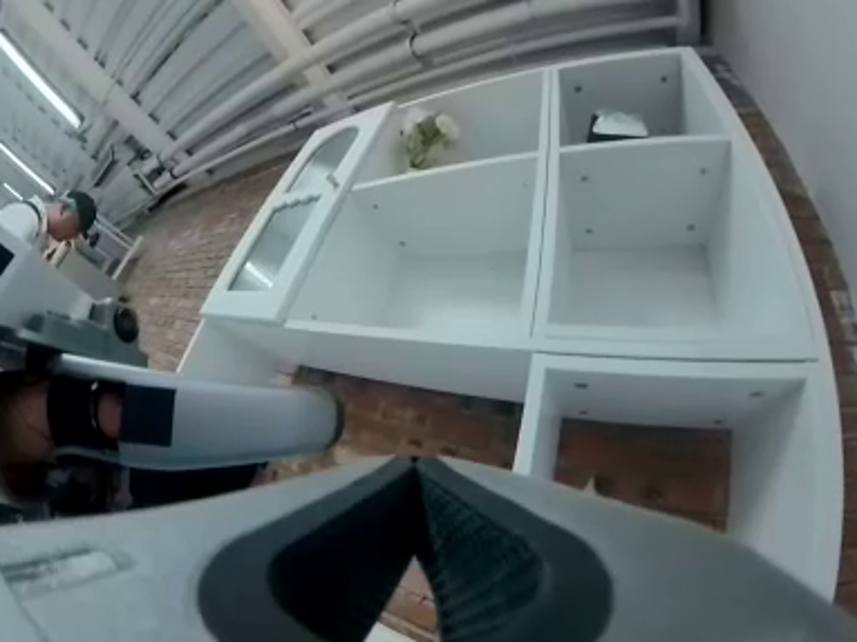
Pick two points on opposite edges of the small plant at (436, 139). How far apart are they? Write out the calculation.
True size ≈ 14.2 cm
Edges: (401, 139), (457, 139)
Size in the image = 457 − 401 = 56 px
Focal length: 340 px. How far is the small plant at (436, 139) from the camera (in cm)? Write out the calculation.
Depth = focal length × true size / size in the image = 340 × 14.2 / 56 = 86.2 cm
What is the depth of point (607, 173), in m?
0.496
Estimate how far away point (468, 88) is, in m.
0.766
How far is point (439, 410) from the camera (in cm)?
69.7
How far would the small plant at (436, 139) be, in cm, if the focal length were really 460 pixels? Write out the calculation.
Depth = focal length × true size / size in the image = 460 × 14.2 / 56 = 116.6 cm
